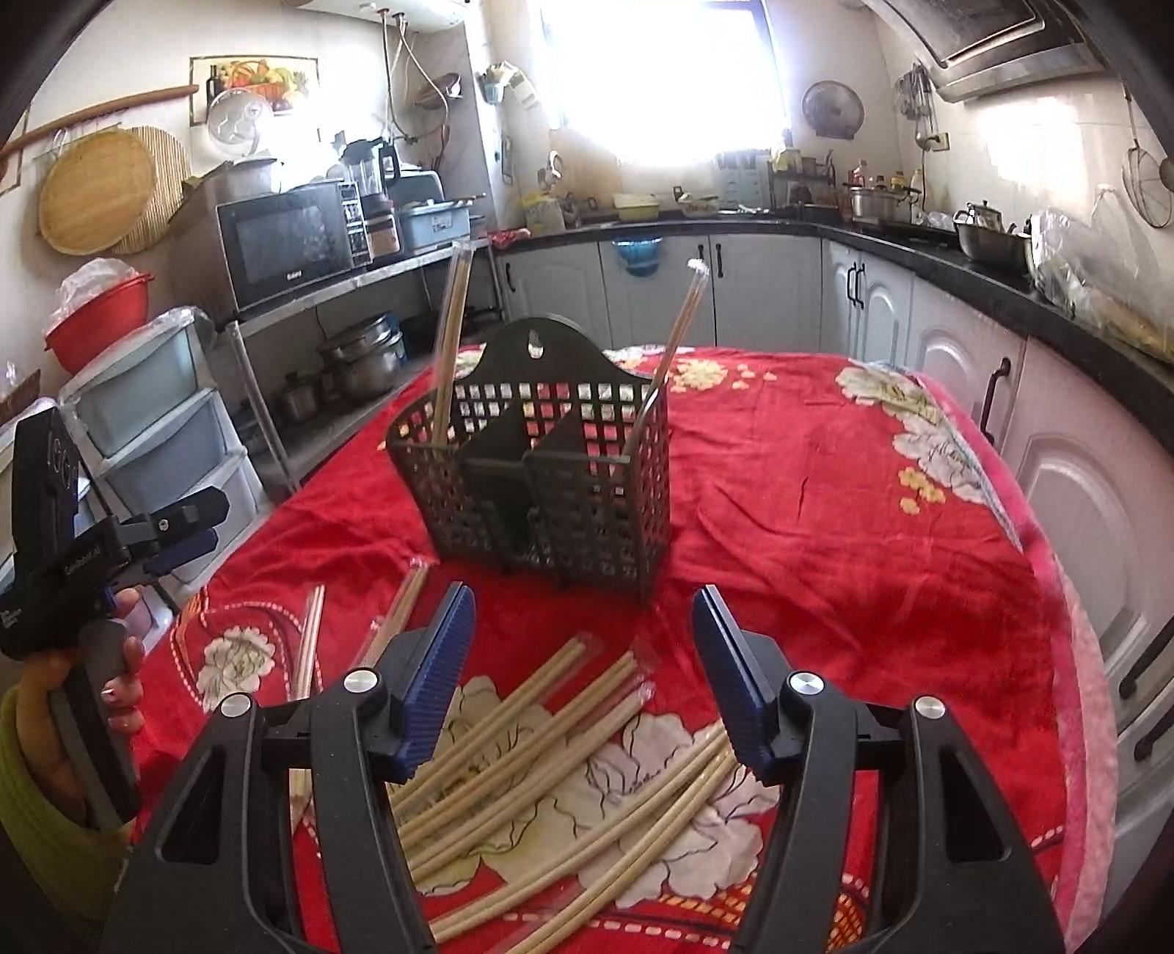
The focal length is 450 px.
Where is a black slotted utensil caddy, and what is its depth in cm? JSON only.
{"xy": [532, 481], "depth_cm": 25.3}
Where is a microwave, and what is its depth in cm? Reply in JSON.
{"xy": [258, 249], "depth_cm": 70.8}
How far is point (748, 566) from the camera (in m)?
0.266
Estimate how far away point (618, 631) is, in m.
0.260
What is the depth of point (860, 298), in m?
0.974
